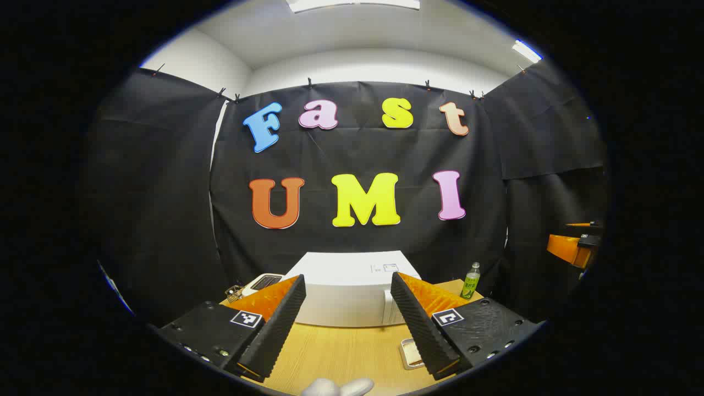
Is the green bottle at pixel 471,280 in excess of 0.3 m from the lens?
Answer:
Yep
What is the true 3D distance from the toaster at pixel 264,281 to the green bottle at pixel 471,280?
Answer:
Approx. 0.743 m
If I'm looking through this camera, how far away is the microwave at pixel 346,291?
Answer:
Approx. 0.399 m
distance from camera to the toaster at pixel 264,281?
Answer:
Approx. 0.500 m
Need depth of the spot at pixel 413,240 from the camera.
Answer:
Approx. 0.799 m
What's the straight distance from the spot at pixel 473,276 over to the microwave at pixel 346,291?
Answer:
Approx. 0.463 m
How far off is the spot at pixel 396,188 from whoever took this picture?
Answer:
Approx. 0.838 m
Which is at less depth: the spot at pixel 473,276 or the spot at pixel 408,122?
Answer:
The spot at pixel 473,276
